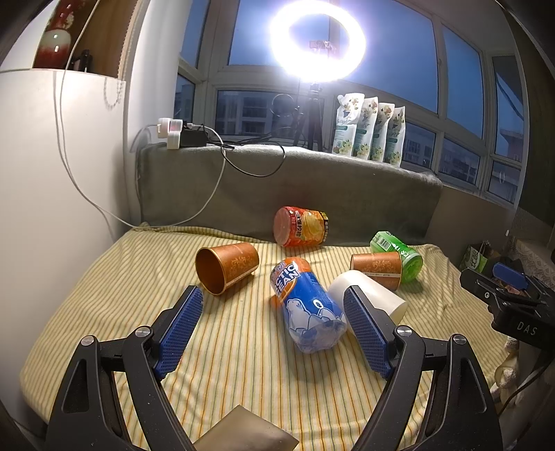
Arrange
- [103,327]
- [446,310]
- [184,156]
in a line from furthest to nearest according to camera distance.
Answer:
1. [184,156]
2. [446,310]
3. [103,327]

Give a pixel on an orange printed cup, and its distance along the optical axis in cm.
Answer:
(299, 227), 41.2 cm

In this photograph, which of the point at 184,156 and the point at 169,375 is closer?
the point at 169,375

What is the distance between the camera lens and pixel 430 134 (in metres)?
1.11

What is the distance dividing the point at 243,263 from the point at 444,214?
0.63m

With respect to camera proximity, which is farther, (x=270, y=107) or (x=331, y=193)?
(x=270, y=107)

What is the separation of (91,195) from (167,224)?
0.22m

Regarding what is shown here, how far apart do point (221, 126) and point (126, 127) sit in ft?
2.65

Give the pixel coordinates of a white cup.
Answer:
(374, 298)

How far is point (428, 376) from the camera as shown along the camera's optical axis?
0.539 feet

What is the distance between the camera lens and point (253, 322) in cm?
26.0

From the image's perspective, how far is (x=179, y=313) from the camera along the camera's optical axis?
87 millimetres

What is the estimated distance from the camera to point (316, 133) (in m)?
0.54

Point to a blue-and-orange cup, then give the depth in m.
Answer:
(308, 305), 0.215 m

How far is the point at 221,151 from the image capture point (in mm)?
415

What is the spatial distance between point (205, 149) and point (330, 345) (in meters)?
0.44

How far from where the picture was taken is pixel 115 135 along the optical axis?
377 mm

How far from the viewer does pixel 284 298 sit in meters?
0.25

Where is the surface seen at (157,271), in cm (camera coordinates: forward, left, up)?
(32.6, 20.0, -7.0)

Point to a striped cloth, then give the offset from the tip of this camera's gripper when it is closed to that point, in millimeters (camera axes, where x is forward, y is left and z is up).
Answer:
[243,347], offset (91, 35, -101)

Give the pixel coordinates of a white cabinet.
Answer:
(52, 191)

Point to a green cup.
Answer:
[411, 265]

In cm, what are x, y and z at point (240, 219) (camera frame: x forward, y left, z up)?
(49.2, 7.6, 2.7)
